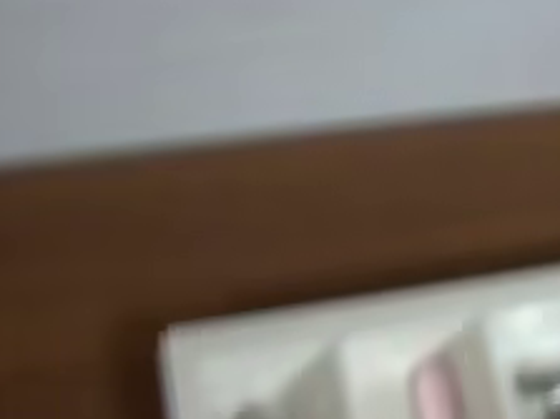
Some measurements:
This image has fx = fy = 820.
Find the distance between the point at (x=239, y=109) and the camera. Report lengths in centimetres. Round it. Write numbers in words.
Fifty-five centimetres.
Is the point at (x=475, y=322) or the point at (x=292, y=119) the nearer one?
The point at (x=475, y=322).
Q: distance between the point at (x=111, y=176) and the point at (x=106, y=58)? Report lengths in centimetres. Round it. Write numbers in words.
Ten centimetres.
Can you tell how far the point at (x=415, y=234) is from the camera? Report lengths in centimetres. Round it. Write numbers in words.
Fifty-four centimetres.
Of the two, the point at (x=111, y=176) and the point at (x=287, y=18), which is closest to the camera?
The point at (x=287, y=18).
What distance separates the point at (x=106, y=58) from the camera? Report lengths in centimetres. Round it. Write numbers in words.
Fifty centimetres.
